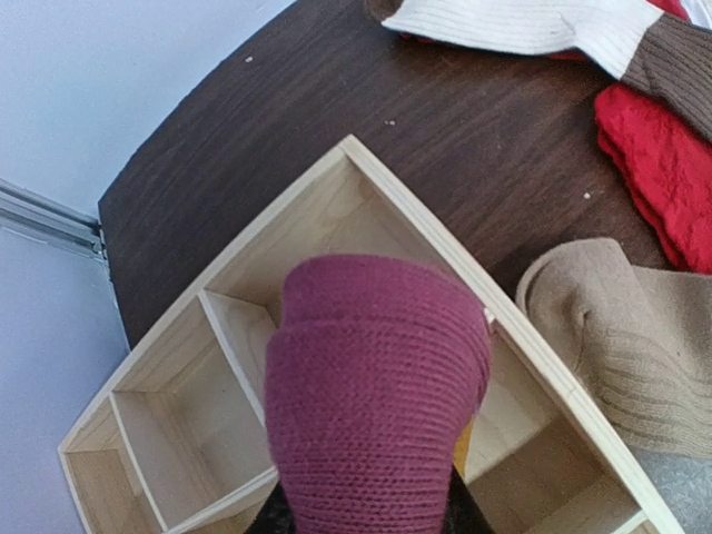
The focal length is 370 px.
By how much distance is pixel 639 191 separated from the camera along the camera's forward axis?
134mm

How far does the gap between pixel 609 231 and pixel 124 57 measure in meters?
0.362

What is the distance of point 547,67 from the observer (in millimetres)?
169

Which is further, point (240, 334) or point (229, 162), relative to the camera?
point (229, 162)

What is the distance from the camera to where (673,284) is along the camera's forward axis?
117 mm

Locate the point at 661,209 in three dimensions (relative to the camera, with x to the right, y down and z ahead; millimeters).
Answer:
(126, -29, 124)

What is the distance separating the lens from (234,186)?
227 mm

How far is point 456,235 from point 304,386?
120 mm

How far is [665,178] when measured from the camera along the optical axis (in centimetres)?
12.7

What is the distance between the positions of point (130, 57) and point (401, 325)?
1.069 feet

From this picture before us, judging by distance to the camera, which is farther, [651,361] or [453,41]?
[453,41]

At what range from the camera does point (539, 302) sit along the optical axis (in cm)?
12.9

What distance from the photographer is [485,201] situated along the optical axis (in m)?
0.166

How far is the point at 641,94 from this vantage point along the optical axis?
0.442 ft

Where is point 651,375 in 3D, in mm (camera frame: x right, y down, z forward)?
(100, 34, 103)

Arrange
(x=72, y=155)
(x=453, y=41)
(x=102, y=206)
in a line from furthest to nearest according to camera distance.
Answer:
1. (x=102, y=206)
2. (x=72, y=155)
3. (x=453, y=41)

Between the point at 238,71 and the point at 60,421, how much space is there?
30.3 cm

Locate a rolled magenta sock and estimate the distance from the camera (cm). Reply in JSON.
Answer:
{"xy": [377, 388], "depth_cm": 6.7}
